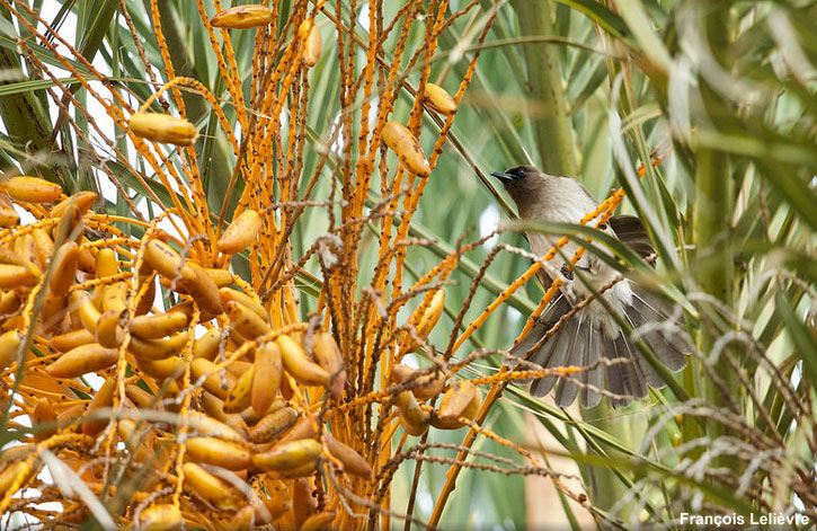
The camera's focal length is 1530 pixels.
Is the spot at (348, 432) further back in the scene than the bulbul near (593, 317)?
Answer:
No
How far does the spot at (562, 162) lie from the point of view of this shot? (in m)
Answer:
Around 0.856 m
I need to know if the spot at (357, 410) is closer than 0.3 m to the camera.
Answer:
No
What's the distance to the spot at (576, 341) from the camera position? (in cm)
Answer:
Around 99.7 cm
